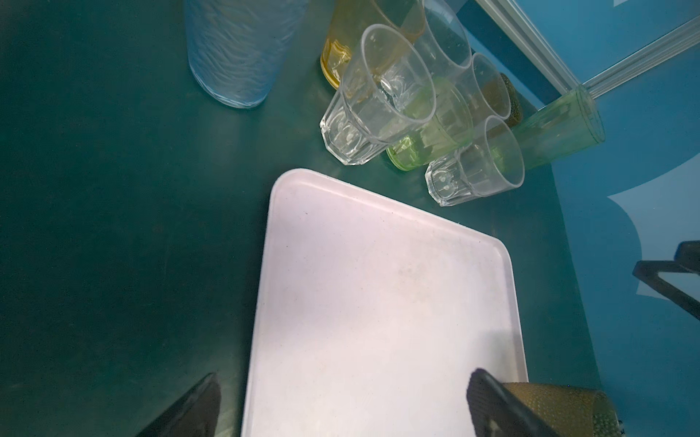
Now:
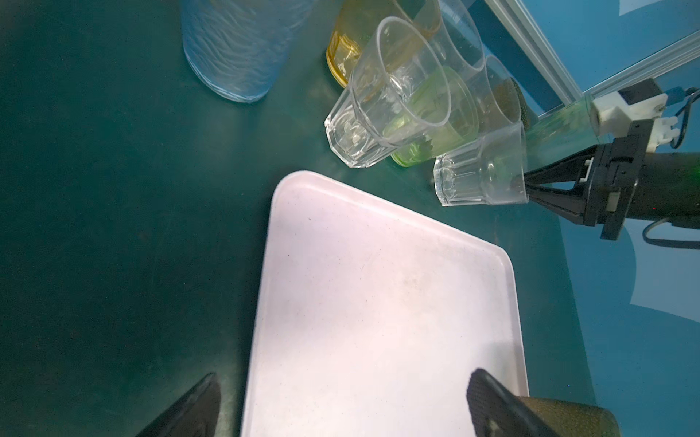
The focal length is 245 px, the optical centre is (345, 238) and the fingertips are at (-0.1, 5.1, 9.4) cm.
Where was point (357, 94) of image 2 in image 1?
[348, 96]
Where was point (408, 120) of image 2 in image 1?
[394, 118]
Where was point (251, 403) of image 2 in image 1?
[254, 379]
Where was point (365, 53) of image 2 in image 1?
[354, 58]
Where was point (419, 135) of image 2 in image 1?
[406, 132]
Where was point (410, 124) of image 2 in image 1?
[396, 121]
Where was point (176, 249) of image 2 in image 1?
[184, 241]
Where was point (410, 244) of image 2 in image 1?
[405, 236]
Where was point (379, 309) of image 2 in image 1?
[374, 296]
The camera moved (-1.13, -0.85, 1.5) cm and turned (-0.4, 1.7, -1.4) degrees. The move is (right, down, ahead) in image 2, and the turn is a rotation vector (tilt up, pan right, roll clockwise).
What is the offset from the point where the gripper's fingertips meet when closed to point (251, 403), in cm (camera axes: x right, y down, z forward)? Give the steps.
Match in image 1: (254, 379)
Lens distortion: small
Corrected for the turn = (254, 379) rotated by (0.4, -1.7, 1.4) degrees = (243, 376)
Disparity in y = 376 - 403 = -27 px
Pixels from centre = 376 - 238 = 138 px
Depth = (focal length * move down - pixels from centre * move ahead) / disparity = (245 * (-0.85) - 138 * 1.5) / (-27) = (-208.25 - 207) / (-27) = -415.25 / (-27) = 15.4 cm
Right of the camera ~ -5.9 cm
Down from the camera ~ 9.6 cm
Offset = (right, down, depth) - fingertips = (-5.9, 9.6, 15.4) - (-0.1, 5.1, 9.4) = (-5.8, 4.5, 6.0) cm
Between the fingers? no
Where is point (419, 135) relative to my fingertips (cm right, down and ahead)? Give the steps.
Match in image 1: (406, 132)
Lens distortion: small
Corrected for the turn = (406, 132) rotated by (0.4, -1.7, 1.4) degrees = (401, 132)
Disparity in x = 401 - 419 = -18 px
Pixels from centre = 401 - 345 = 56 px
Depth = (focal length * move right - pixels from centre * move ahead) / disparity = (245 * (-1.13) - 56 * 1.5) / (-18) = (-276.85 - 84) / (-18) = -360.85 / (-18) = 20.0 cm
Right of the camera ~ 6.1 cm
Down from the camera ~ -7.9 cm
Offset = (right, down, depth) - fingertips = (6.1, -7.9, 20.0) - (-0.1, 5.1, 9.4) = (6.2, -13.0, 10.6) cm
Between the fingers? no
